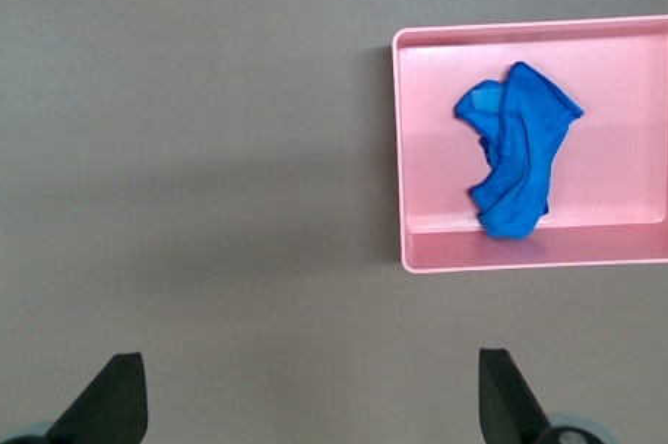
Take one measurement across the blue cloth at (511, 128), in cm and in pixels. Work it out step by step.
Real span ≈ 17.6 cm
Endpoints: (478, 221), (533, 69)
Span in pixels = √((533 − 478)² + (221 − 69)²) = 162 px
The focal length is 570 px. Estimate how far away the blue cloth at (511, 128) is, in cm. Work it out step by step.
Distance = focal length × real span ÷ span in pixels = 570 × 17.6 ÷ 162 = 61.9 cm
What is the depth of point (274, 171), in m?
0.656
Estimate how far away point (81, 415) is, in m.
0.118
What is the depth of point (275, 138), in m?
0.650
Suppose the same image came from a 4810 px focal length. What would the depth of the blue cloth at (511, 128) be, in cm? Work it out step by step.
Distance = focal length × real span ÷ span in pixels = 4810 × 17.6 ÷ 162 = 522.6 cm
